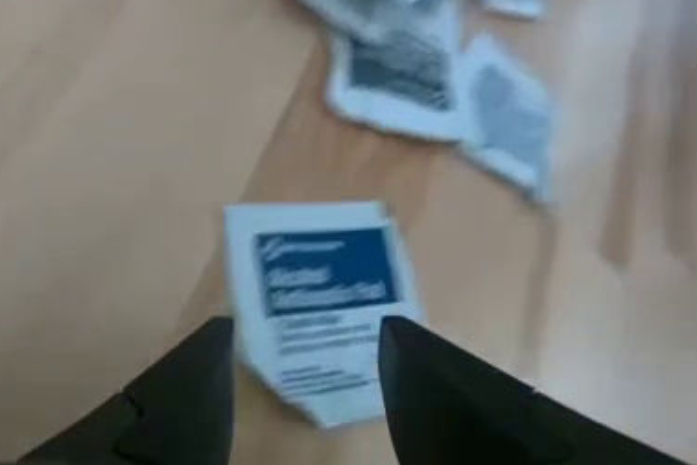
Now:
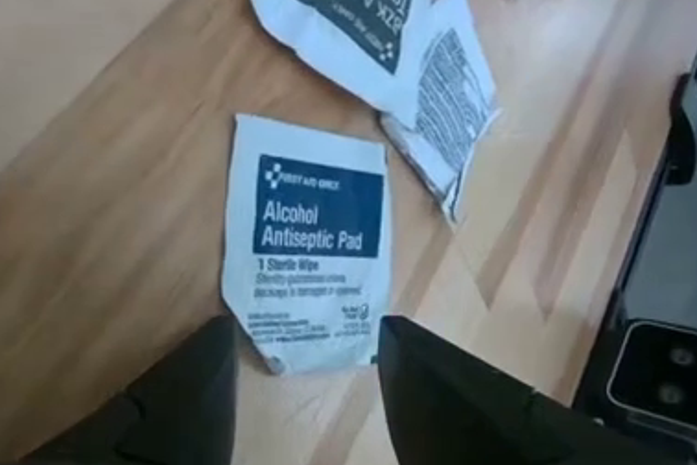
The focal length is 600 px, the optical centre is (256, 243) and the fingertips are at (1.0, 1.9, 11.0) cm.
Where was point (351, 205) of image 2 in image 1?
[360, 260]
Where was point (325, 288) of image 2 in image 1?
[352, 338]
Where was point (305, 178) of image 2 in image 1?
[305, 244]
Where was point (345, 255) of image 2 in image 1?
[367, 304]
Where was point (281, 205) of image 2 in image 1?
[286, 272]
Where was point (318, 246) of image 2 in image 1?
[335, 301]
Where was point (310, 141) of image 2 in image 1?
[303, 213]
